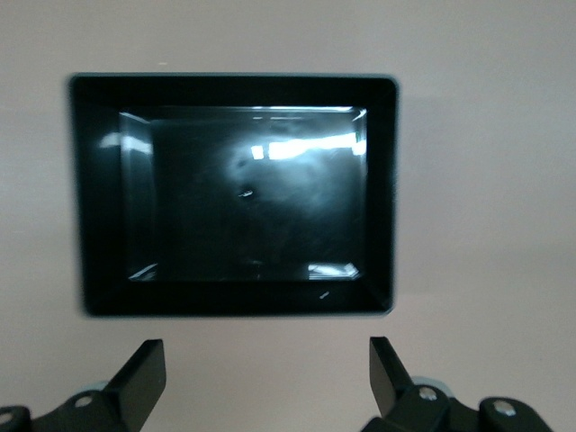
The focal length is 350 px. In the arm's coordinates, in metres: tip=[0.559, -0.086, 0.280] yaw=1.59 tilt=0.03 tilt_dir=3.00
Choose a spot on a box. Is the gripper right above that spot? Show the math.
Box: pixel (234, 89)
Where the gripper would land: (278, 244)
Gap right in the picture ≈ -0.043 m
Gap up in the picture ≈ 0.178 m
Picture right, in the arm's axes = (cos(yaw), sin(yaw)) = (cos(1.59), sin(1.59)) = (-0.019, 1.000)
Picture up, in the arm's axes = (-sin(yaw), cos(yaw)) = (-1.000, -0.019)
Move = gap right × picture right + gap up × picture up = -0.043 × (-0.019, 1.000) + 0.178 × (-1.000, -0.019) = (-0.177, -0.046) m
New position = tip + move = (0.559, -0.086) + (-0.177, -0.046) = (0.382, -0.132) m
Length of the move = √((-0.177)² + (-0.046)²) = 0.183 m
Lined up (within 0.02 m)? 0.183 ≥ 0.02, so no
